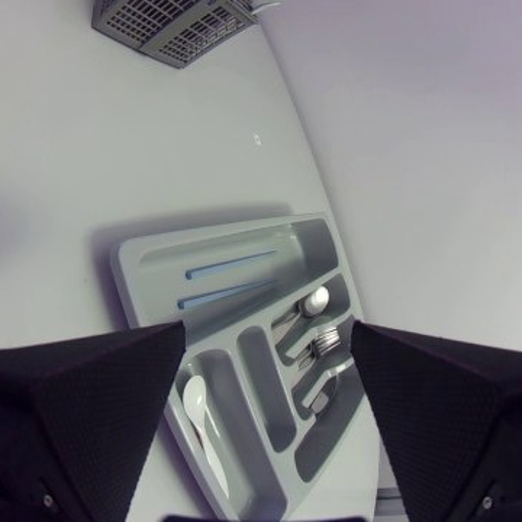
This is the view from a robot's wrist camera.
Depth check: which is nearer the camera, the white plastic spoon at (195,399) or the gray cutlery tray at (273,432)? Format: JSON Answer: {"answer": "white plastic spoon"}
